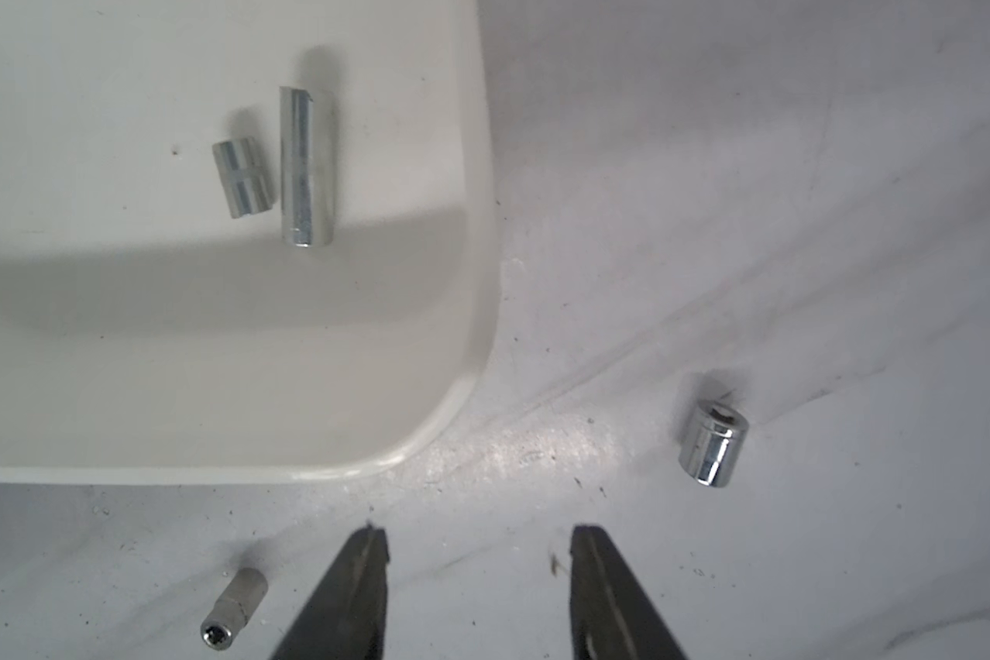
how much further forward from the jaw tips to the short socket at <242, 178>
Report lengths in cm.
11.4
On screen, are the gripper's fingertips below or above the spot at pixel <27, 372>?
below
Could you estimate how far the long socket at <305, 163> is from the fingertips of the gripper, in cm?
12.5
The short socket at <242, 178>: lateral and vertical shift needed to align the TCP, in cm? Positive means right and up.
(-8.5, +2.9)
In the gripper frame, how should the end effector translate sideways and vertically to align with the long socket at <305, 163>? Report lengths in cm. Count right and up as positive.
(-5.9, +3.8)
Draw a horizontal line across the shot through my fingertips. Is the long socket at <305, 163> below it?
no
